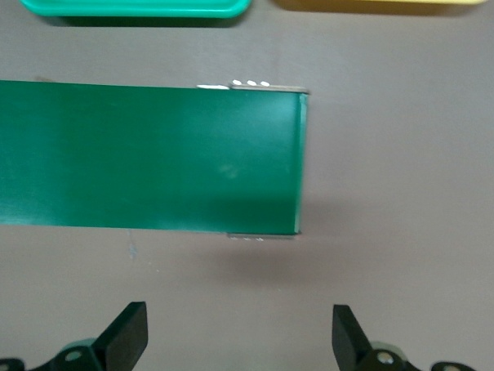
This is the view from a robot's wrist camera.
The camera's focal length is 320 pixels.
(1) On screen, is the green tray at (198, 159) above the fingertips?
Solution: yes
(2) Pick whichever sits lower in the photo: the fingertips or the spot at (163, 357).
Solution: the spot at (163, 357)
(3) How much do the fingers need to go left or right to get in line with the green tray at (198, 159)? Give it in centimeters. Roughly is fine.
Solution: 5 centimeters left
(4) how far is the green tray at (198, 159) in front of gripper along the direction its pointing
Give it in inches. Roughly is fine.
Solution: 7 inches
